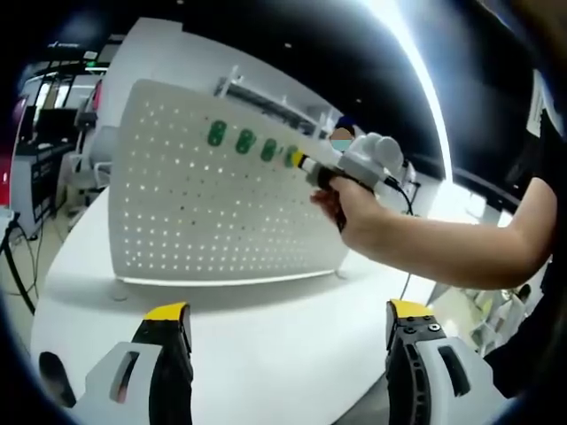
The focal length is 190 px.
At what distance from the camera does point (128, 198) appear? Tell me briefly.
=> Close to 0.225 m.
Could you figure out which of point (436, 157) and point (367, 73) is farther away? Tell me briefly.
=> The more distant is point (436, 157).
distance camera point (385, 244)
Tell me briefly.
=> About 0.181 m.
